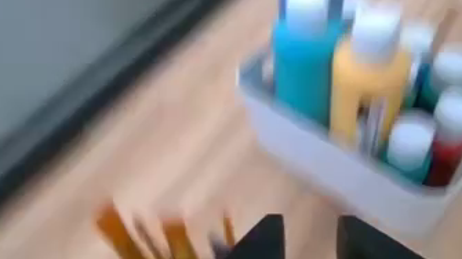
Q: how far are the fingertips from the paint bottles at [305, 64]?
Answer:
About 0.204 metres.
